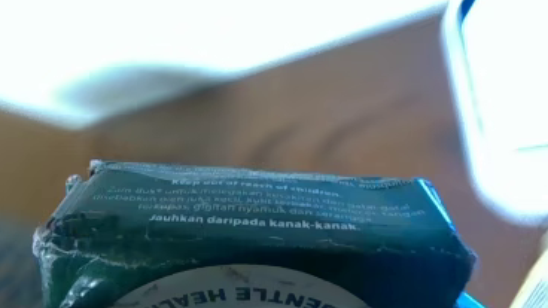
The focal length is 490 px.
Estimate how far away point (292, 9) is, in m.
0.394
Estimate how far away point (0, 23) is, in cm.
51.8
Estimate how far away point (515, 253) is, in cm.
27.4
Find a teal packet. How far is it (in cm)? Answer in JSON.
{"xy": [253, 287], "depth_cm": 6.6}
